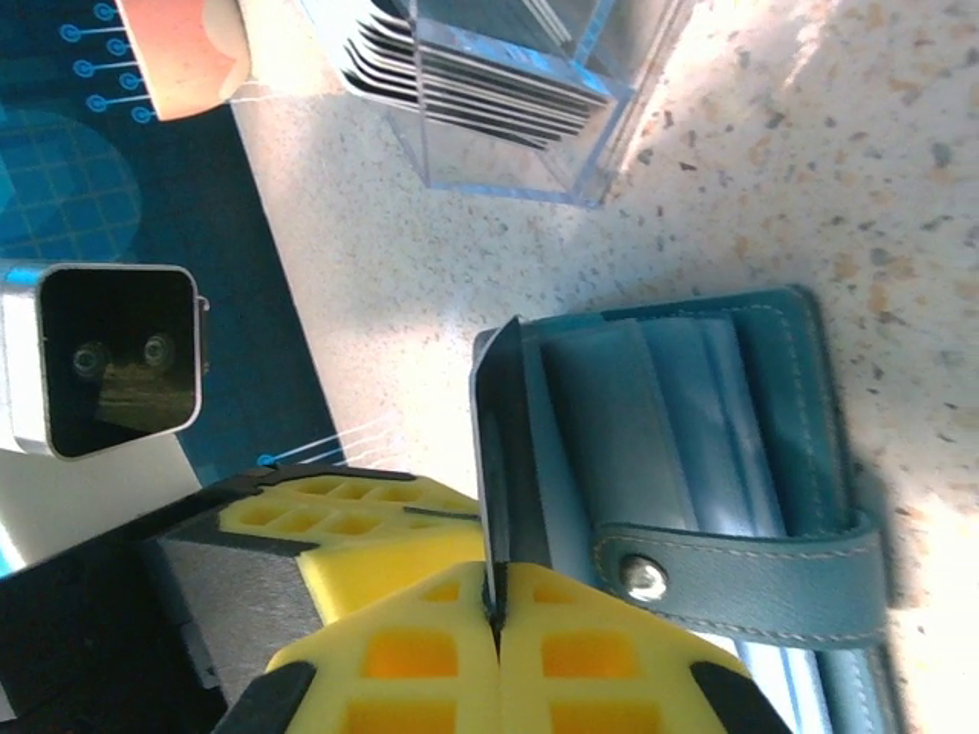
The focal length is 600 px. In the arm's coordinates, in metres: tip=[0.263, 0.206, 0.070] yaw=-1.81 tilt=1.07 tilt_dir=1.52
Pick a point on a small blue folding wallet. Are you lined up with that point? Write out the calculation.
Small blue folding wallet: pixel (692, 447)
Going straight down, the gripper lands at: (697, 497)
Offset right in the picture ≈ -0.006 m
Offset up in the picture ≈ 0.007 m
Picture right, in the arm's axes = (cos(yaw), sin(yaw)) = (cos(-1.81), sin(-1.81)) = (-0.237, -0.972)
Picture up, in the arm's axes = (-sin(yaw), cos(yaw)) = (0.972, -0.237)
Move = offset right × picture right + offset up × picture up = -0.006 × (-0.237, -0.972) + 0.007 × (0.972, -0.237) = (0.008, 0.004) m
Goal = tip + move = (0.263, 0.206) + (0.008, 0.004) = (0.271, 0.210) m
Distance to move = √(0.008² + 0.004²) = 0.009 m
Lined up (within 0.02 m)? 0.009 < 0.02, so yes
